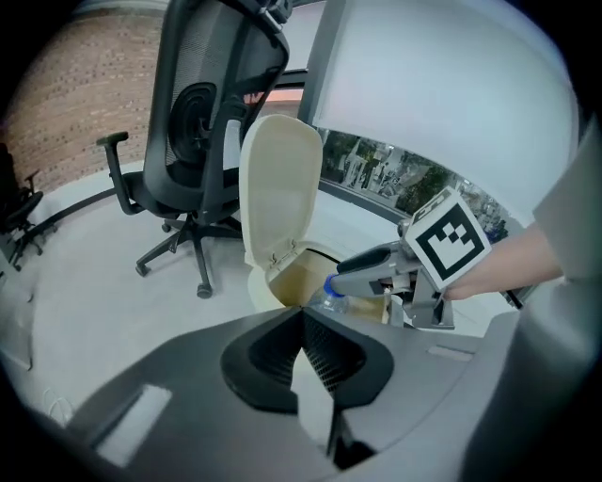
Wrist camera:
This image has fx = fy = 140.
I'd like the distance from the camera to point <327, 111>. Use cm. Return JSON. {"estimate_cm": 65.7}
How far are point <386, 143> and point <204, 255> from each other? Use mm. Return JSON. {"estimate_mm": 1149}
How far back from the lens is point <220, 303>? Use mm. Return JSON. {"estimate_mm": 528}
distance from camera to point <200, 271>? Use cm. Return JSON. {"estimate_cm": 52.6}
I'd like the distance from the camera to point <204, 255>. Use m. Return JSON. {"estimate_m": 0.708}
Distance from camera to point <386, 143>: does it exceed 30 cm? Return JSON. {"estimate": true}
